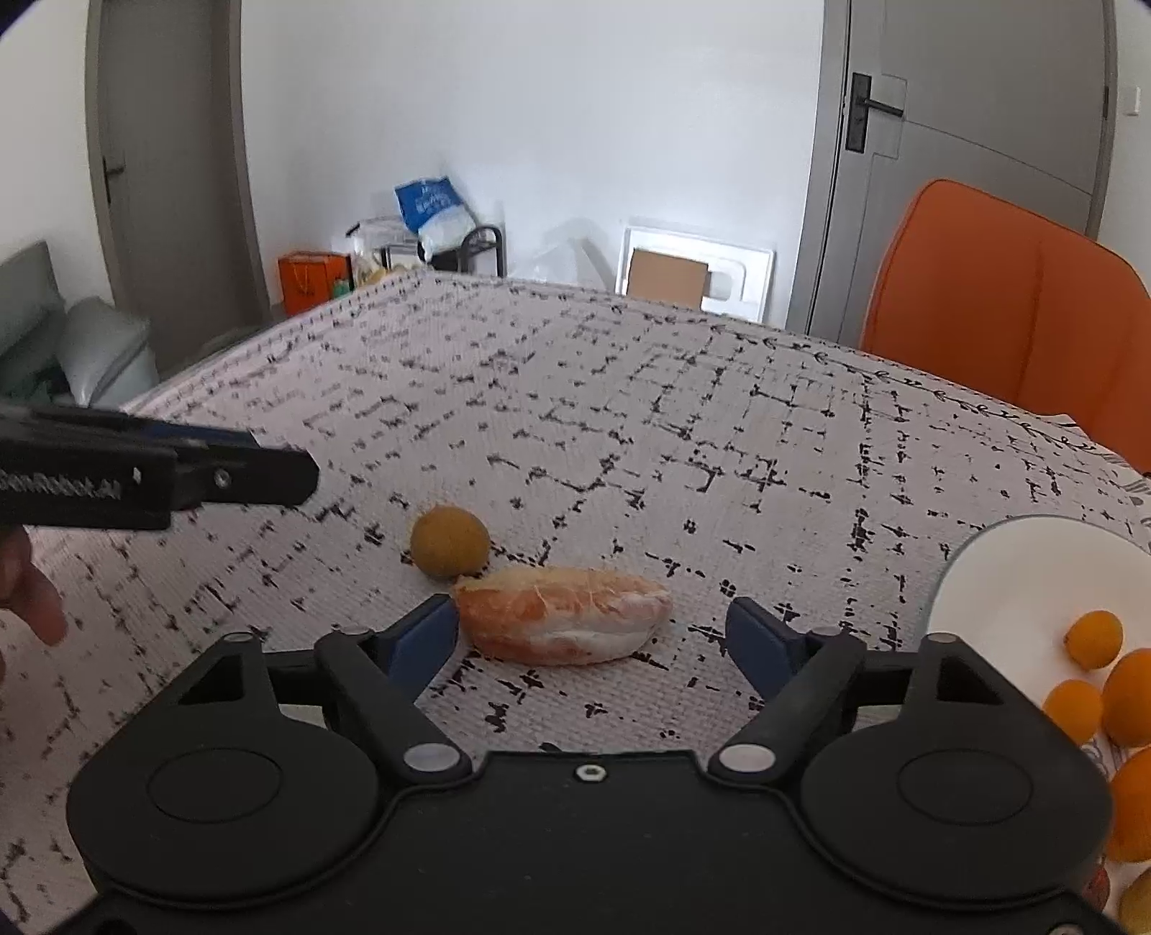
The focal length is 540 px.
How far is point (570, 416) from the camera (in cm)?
26.2
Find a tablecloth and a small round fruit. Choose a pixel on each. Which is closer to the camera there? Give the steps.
Tablecloth: at (648, 403), depth ≈ 27.6 cm
Small round fruit: at (450, 541), depth ≈ 17.5 cm
Comparison: 17.5 < 27.6
Answer: small round fruit
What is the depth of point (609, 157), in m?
1.455
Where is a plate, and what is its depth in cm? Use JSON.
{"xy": [1022, 576], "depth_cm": 14.6}
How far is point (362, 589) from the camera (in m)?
0.177
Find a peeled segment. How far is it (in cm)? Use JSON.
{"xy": [565, 623], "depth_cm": 15.0}
